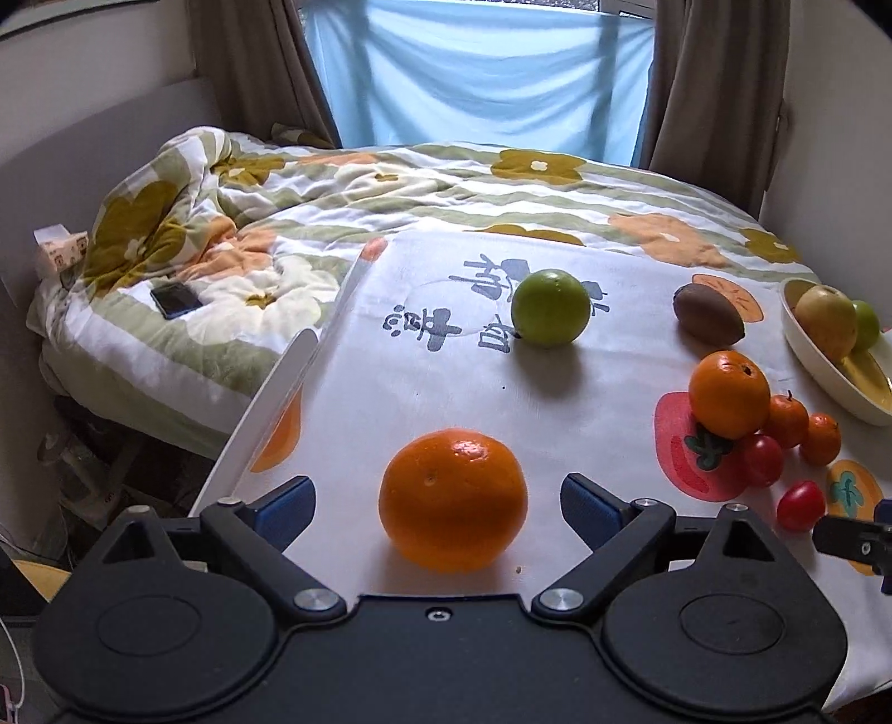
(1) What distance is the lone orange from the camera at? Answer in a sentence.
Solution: Measured from the camera, the lone orange is 148 millimeters away.
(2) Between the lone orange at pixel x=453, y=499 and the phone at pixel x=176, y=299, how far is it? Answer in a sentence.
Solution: From the phone to the lone orange it is 737 millimeters.
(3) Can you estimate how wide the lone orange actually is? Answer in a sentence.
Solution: For the lone orange, the width is 59 millimeters.
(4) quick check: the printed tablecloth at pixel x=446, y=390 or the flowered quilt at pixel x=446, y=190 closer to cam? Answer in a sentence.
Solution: Of the printed tablecloth and the flowered quilt, the one in front from the camera's view is the printed tablecloth.
